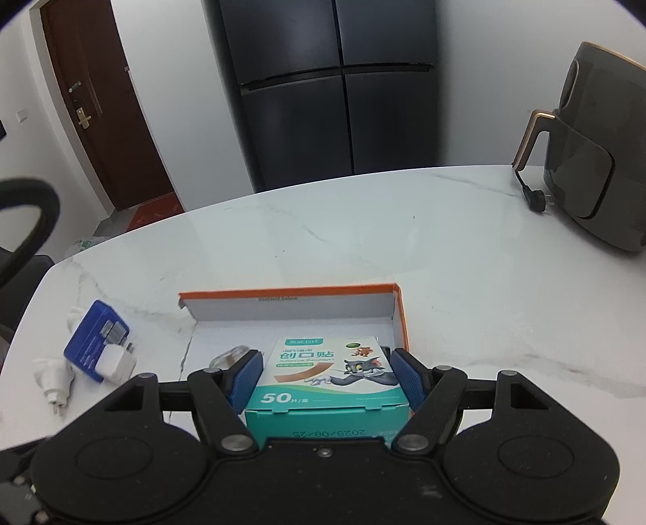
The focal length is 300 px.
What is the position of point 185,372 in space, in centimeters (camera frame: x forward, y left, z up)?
(28.6, 14.9, -9.5)

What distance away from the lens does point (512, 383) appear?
3.01 inches

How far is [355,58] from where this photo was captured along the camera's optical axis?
918 millimetres

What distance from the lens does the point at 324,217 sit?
43.1 cm

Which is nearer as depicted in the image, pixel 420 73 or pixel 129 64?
pixel 129 64

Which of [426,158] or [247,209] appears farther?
[426,158]

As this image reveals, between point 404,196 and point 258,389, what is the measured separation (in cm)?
40.3

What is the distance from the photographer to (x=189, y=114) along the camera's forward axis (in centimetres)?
95.2

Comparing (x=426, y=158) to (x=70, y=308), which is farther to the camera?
(x=426, y=158)

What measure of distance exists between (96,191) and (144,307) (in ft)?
7.426

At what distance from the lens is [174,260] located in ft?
1.366

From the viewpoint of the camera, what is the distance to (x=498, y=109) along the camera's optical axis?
771mm

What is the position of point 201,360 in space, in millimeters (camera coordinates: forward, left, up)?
(293, 131, -82)

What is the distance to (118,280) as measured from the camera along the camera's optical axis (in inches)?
16.04

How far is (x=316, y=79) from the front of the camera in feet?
3.159

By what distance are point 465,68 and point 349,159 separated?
2.132 ft

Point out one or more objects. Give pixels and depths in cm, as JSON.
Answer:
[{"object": "tray", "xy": [291, 293], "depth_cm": 28.5}, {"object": "teal bandage box", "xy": [325, 374], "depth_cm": 12.6}]

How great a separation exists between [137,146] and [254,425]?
2375 millimetres
